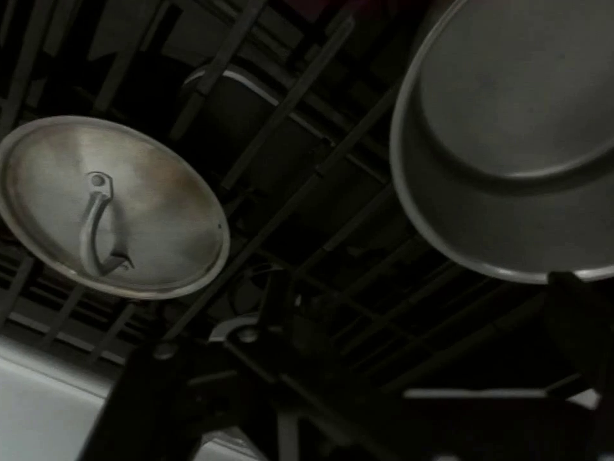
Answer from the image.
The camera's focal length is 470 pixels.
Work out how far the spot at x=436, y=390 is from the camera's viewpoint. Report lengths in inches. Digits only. 21.0
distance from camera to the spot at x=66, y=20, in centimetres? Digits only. 32.5
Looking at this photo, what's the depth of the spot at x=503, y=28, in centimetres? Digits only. 27.1
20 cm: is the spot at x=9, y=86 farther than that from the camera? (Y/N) Y
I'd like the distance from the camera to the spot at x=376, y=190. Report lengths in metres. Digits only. 0.378
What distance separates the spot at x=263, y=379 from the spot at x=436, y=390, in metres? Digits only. 0.485
